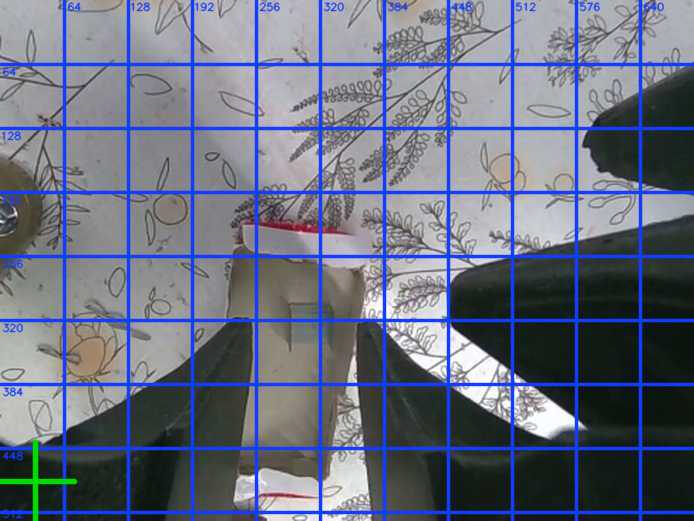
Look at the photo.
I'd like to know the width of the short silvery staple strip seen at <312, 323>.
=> The short silvery staple strip seen at <312, 323>: about 13mm.
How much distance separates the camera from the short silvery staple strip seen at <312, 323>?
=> Looks like 163mm.
